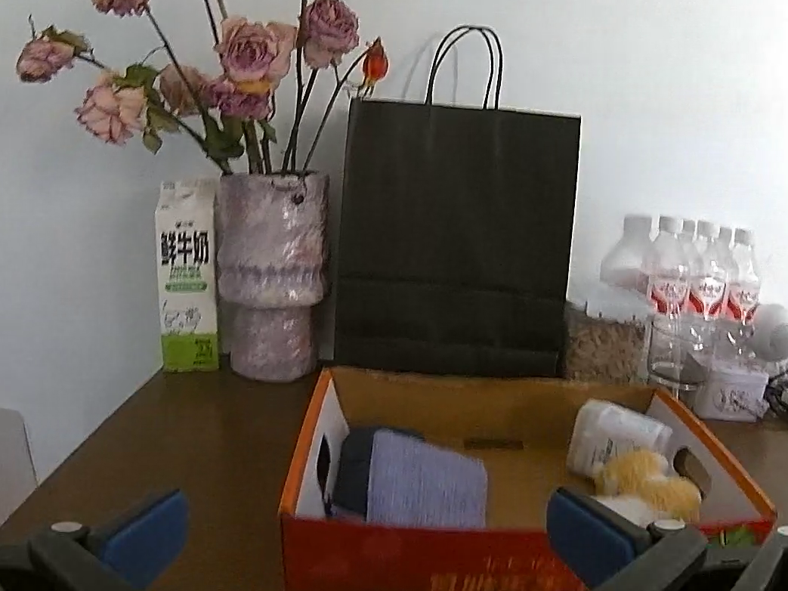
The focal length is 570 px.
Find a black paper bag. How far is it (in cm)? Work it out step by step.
Location: (458, 200)
Edge pixels: (343, 191), (573, 209)
Apparent size = √((573 − 343)² + (209 − 191)²) = 231 px
Physical size ≈ 24.8 cm
Depth = focal length × physical size ÷ apparent size = 570 × 24.8 ÷ 231 = 61.2 cm
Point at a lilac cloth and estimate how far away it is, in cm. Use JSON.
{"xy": [421, 483], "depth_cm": 41.0}
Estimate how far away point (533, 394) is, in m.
0.514
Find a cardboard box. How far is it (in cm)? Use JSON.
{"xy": [517, 425], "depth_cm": 52.6}
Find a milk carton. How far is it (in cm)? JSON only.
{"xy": [186, 241], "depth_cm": 63.4}
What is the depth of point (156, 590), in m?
0.329
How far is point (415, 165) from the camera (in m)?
0.580
